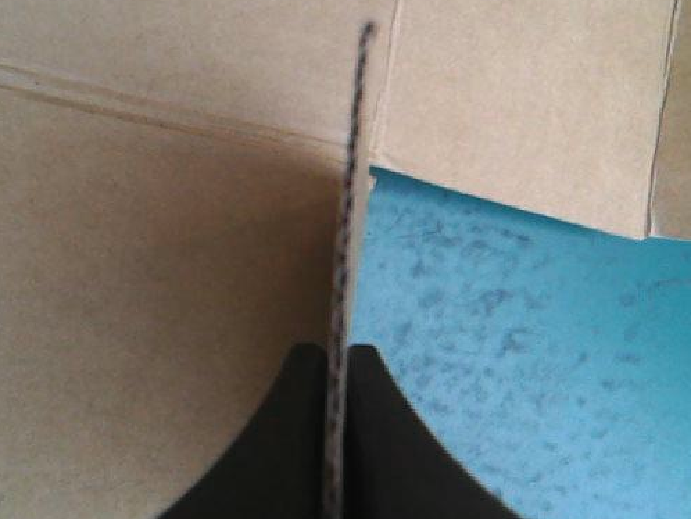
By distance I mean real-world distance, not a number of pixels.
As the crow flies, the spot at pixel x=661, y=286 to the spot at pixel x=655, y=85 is 6.9 cm.
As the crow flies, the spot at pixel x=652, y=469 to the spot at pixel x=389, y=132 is 15.4 cm.
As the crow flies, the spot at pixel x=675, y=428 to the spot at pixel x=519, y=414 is 6.6 cm.
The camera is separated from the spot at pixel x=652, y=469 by 24.9 cm.
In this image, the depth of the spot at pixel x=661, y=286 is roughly 24.3 cm.
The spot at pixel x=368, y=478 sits 8.0 cm from the camera.
